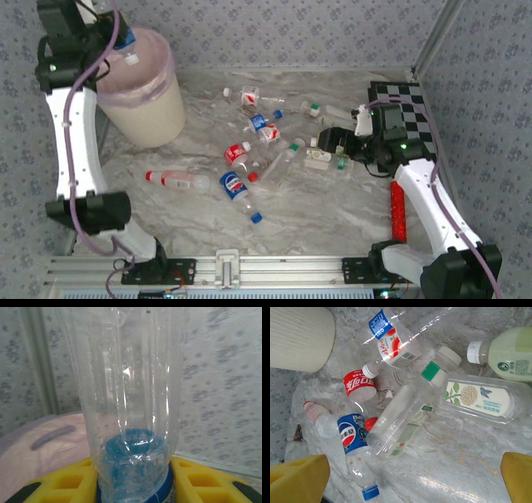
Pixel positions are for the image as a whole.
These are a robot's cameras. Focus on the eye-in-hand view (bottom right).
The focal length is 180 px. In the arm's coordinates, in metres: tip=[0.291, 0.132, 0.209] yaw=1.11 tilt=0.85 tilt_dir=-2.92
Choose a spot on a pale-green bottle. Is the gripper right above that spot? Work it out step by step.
Pale-green bottle: at (520, 351)
Going straight down, the gripper lands at: (494, 439)
Offset right in the image ≈ 0.049 m
Offset up in the image ≈ 0.097 m
Image right, in the arm's axes = (cos(yaw), sin(yaw)) = (cos(1.11), sin(1.11)) = (0.445, 0.896)
Image up, in the arm's axes = (-sin(yaw), cos(yaw)) = (-0.896, 0.445)
Move = offset right × image right + offset up × image up = 0.049 × (0.445, 0.896) + 0.097 × (-0.896, 0.445) = (-0.065, 0.087) m
New position = tip + move = (0.291, 0.132) + (-0.065, 0.087) = (0.226, 0.219) m
Distance to move = √((-0.065)² + 0.087²) = 0.109 m
Lined up (within 0.02 m)? 0.109 ≥ 0.02, so no
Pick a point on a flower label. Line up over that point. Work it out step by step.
Flower label: at (480, 398)
Going straight down, the gripper lands at: (494, 439)
Offset right in the image ≈ 0.002 m
Offset up in the image ≈ 0.052 m
Image right, in the arm's axes = (cos(yaw), sin(yaw)) = (cos(1.11), sin(1.11)) = (0.445, 0.896)
Image up, in the arm's axes = (-sin(yaw), cos(yaw)) = (-0.896, 0.445)
Move = offset right × image right + offset up × image up = 0.002 × (0.445, 0.896) + 0.052 × (-0.896, 0.445) = (-0.046, 0.025) m
New position = tip + move = (0.291, 0.132) + (-0.046, 0.025) = (0.245, 0.157) m
Distance to move = √((-0.046)² + 0.025²) = 0.052 m
Lined up to begin with (within 0.02 m)? 0.052 ≥ 0.02, so no
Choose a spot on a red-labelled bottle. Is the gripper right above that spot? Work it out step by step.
Red-labelled bottle: at (358, 386)
Going straight down, the gripper lands at: (494, 439)
Offset right in the image ≈ -0.235 m
Offset up in the image ≈ 0.104 m
Image right, in the arm's axes = (cos(yaw), sin(yaw)) = (cos(1.11), sin(1.11)) = (0.445, 0.896)
Image up, in the arm's axes = (-sin(yaw), cos(yaw)) = (-0.896, 0.445)
Move = offset right × image right + offset up × image up = -0.235 × (0.445, 0.896) + 0.104 × (-0.896, 0.445) = (-0.198, -0.164) m
New position = tip + move = (0.291, 0.132) + (-0.198, -0.164) = (0.093, -0.032) m
Distance to move = √((-0.198)² + (-0.164)²) = 0.257 m
Lined up (within 0.02 m)? 0.257 ≥ 0.02, so no
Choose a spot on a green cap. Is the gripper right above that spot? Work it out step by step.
Green cap: at (431, 371)
Going straight down, the gripper lands at: (494, 439)
Offset right in the image ≈ -0.070 m
Offset up in the image ≈ 0.104 m
Image right, in the arm's axes = (cos(yaw), sin(yaw)) = (cos(1.11), sin(1.11)) = (0.445, 0.896)
Image up, in the arm's axes = (-sin(yaw), cos(yaw)) = (-0.896, 0.445)
Move = offset right × image right + offset up × image up = -0.070 × (0.445, 0.896) + 0.104 × (-0.896, 0.445) = (-0.124, -0.016) m
New position = tip + move = (0.291, 0.132) + (-0.124, -0.016) = (0.167, 0.116) m
Distance to move = √((-0.124)² + (-0.016)²) = 0.125 m
Lined up (within 0.02 m)? 0.125 ≥ 0.02, so no
